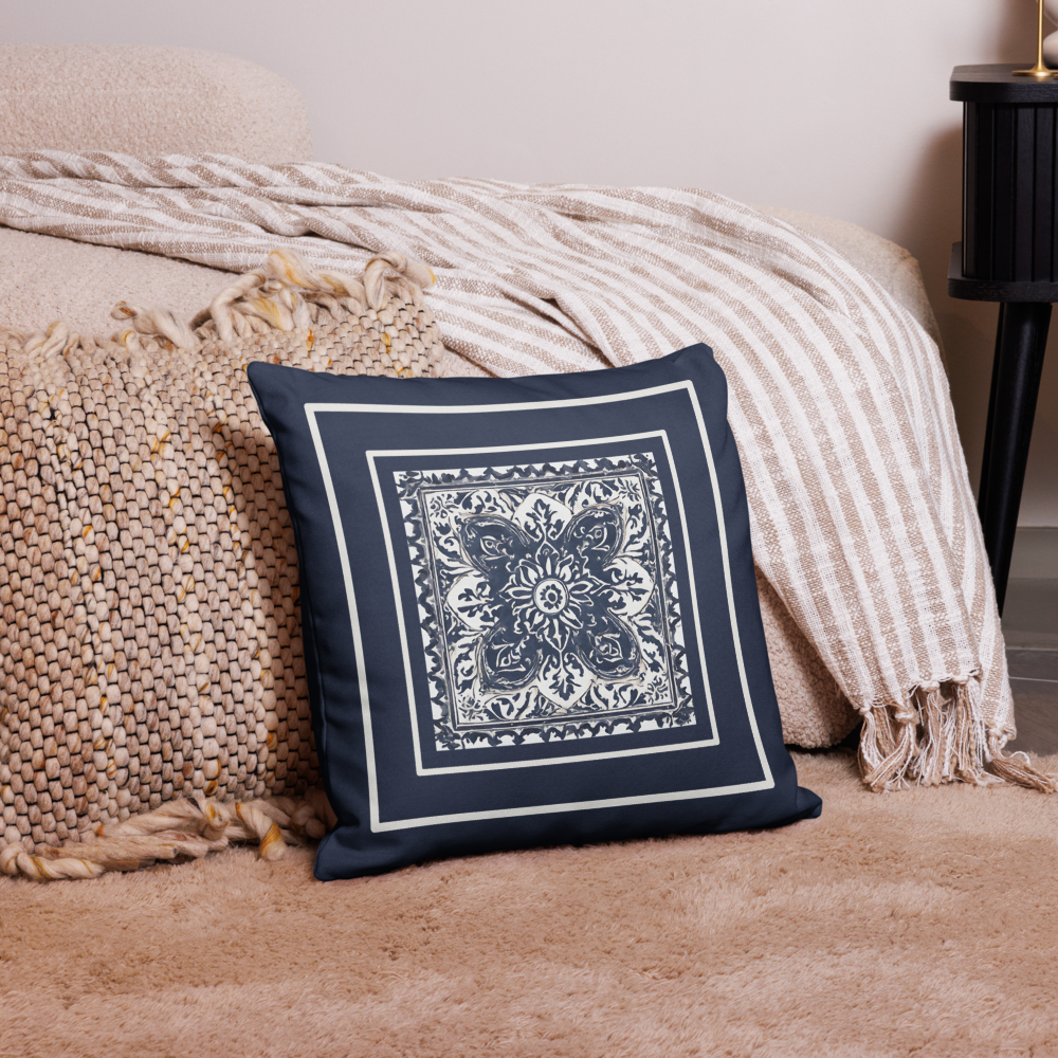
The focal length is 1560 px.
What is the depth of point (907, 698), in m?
1.447
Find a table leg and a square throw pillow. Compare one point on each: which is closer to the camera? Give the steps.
Table leg: at (1009, 429), depth ≈ 180.9 cm
Square throw pillow: at (527, 612), depth ≈ 125.3 cm
Comparison: 125.3 < 180.9
Closer: square throw pillow
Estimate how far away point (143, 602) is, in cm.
127.2
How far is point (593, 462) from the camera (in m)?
1.290
